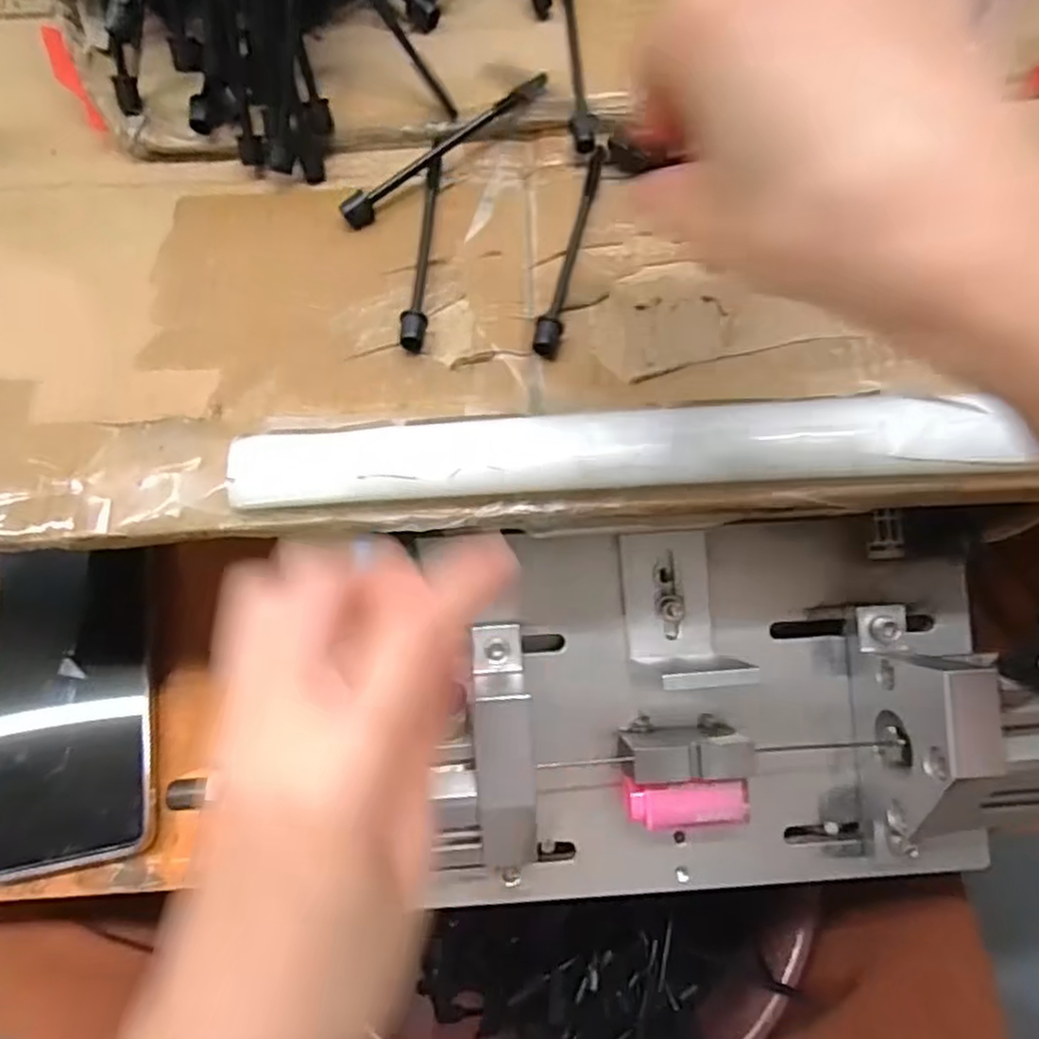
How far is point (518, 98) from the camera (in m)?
0.284
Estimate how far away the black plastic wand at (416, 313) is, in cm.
27.6
